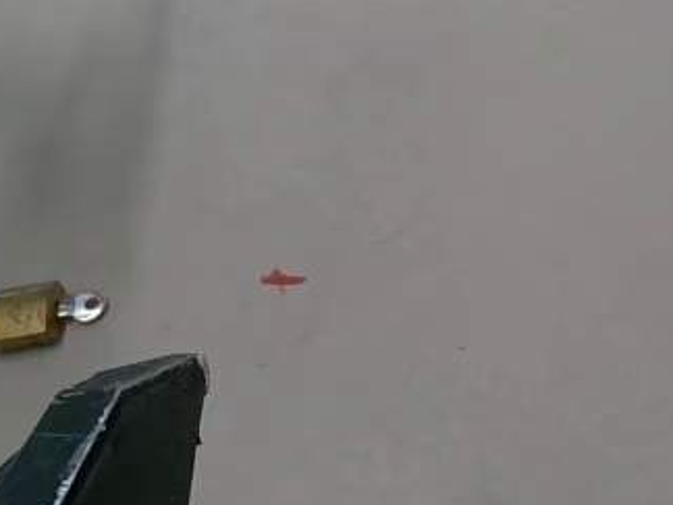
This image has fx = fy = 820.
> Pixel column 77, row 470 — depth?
Roughly 6.6 cm.
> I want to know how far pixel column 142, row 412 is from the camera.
7.8 cm from the camera.
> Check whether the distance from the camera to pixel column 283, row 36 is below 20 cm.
No.
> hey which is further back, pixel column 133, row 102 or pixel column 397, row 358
I think pixel column 133, row 102.
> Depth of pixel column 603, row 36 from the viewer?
That's 30.6 cm.
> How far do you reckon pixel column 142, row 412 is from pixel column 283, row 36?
My estimate is 29.6 cm.
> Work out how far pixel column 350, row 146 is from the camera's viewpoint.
The camera is 30.0 cm from pixel column 350, row 146.
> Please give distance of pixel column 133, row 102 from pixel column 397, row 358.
I'd say 17.8 cm.
